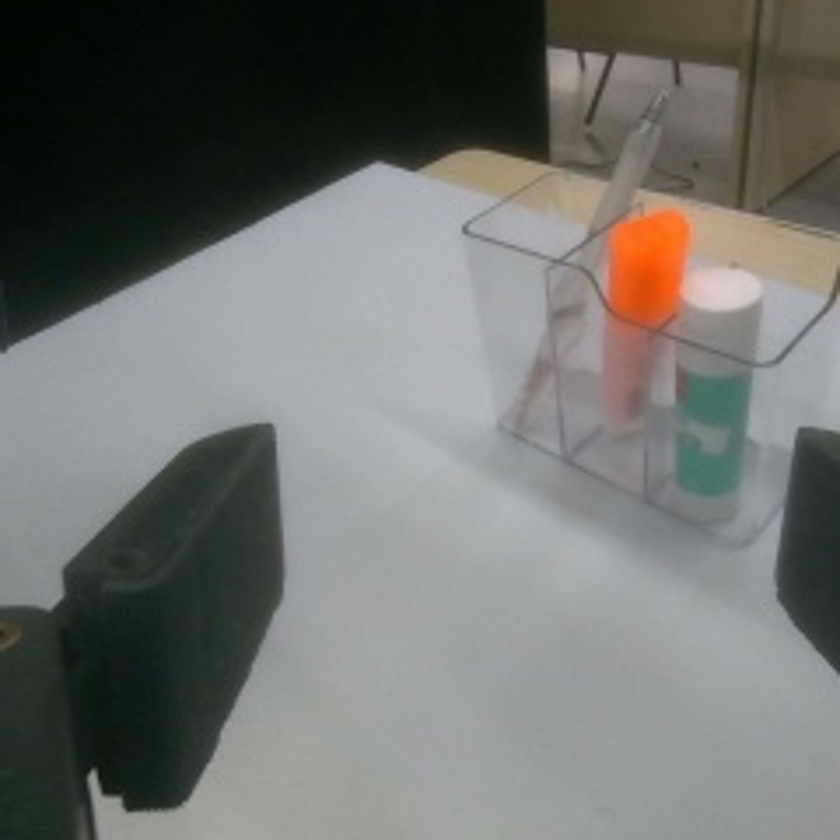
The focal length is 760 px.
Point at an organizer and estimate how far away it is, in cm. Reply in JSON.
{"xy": [694, 453], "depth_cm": 27.0}
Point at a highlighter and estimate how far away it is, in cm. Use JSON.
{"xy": [649, 239], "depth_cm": 24.2}
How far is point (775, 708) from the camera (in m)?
0.24
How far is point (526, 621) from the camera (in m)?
0.27
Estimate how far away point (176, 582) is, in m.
0.07
